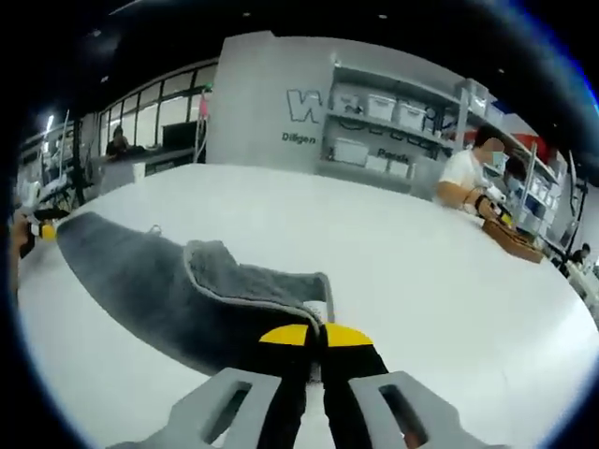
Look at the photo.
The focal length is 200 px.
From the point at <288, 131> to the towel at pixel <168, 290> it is 264.8 cm.
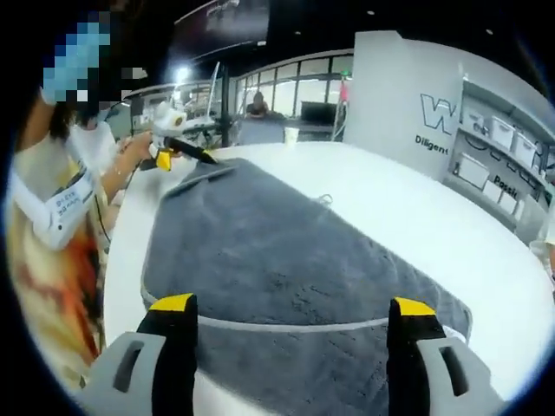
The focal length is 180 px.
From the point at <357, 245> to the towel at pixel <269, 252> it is 12.9 cm.
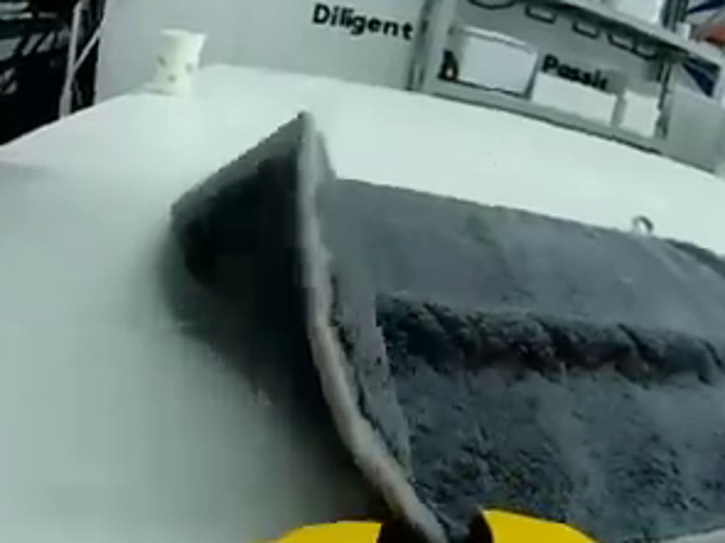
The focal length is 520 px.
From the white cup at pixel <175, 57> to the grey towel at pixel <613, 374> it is 64.4 cm.
